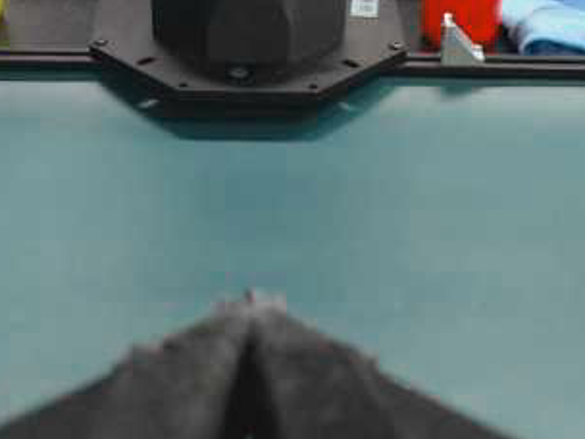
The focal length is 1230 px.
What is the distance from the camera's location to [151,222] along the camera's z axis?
68.0cm

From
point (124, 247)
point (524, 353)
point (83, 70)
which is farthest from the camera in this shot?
point (83, 70)

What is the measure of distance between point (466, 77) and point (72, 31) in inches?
11.24

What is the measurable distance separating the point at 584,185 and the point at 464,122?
102 millimetres

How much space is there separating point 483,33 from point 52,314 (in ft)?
1.371

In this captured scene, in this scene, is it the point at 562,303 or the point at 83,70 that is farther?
the point at 83,70

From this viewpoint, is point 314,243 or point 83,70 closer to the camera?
point 314,243

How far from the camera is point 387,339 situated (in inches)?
23.30

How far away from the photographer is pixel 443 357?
0.583m

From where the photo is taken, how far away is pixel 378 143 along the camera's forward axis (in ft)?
2.534

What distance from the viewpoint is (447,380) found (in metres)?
0.567

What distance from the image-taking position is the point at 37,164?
2.404 feet

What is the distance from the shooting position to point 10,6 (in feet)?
3.054

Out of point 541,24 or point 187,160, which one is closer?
point 187,160

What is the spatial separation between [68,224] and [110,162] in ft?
0.247

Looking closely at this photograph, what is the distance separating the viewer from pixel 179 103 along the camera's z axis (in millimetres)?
794

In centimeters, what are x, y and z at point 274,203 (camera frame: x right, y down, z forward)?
(-1.0, -0.9, 70.3)

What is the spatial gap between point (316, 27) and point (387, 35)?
0.082m

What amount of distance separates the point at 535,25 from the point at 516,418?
1.373ft

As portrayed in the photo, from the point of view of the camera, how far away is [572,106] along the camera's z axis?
0.827 m

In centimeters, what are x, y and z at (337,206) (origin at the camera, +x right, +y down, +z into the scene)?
(2.6, -0.7, 70.1)

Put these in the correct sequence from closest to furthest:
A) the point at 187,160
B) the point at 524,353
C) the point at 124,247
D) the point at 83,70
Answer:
the point at 524,353 → the point at 124,247 → the point at 187,160 → the point at 83,70

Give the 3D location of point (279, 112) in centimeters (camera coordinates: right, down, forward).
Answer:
(-0.8, -6.8, 78.2)
